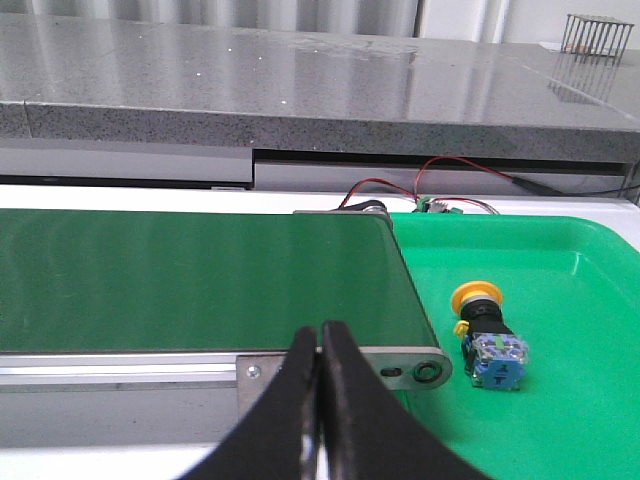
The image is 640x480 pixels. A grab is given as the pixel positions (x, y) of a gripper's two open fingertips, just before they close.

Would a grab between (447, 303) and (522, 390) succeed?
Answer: Yes

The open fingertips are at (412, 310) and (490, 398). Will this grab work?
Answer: No

